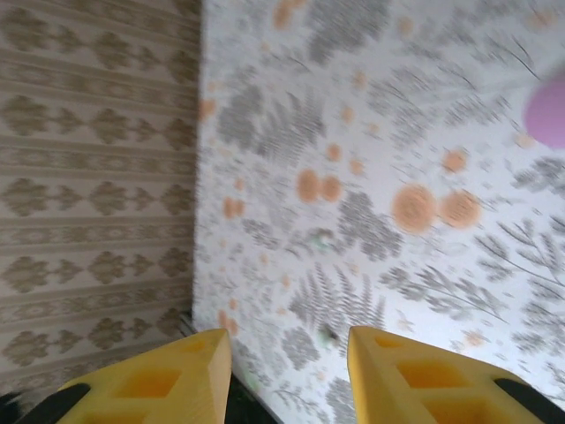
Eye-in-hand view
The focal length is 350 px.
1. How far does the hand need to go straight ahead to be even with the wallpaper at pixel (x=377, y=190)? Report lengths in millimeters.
about 239 mm
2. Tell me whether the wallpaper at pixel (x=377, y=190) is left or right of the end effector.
right
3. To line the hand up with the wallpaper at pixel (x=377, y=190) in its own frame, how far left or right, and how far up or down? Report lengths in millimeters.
89 mm to the right; 50 mm down
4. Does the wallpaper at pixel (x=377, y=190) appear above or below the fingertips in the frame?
above
